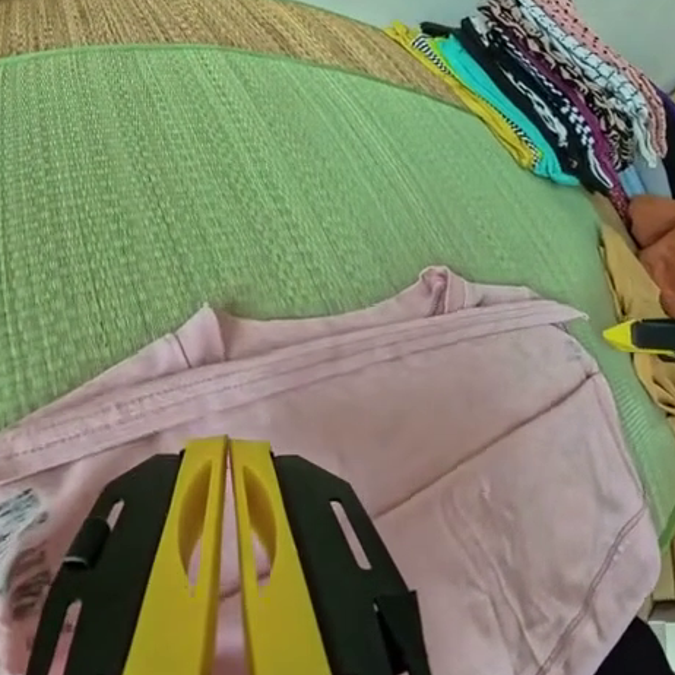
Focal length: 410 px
Of pixel <401, 114> and pixel <38, 557>, nearest the camera position is pixel <38, 557>.
The range from the camera to pixel <174, 117> is 0.34 meters.
The range from the camera to pixel <383, 422> is 0.27 meters.
The camera is separated from pixel <38, 108> by 0.28 meters.
Of pixel <422, 338> and pixel <159, 387>, the one farther from the camera is pixel <422, 338>.
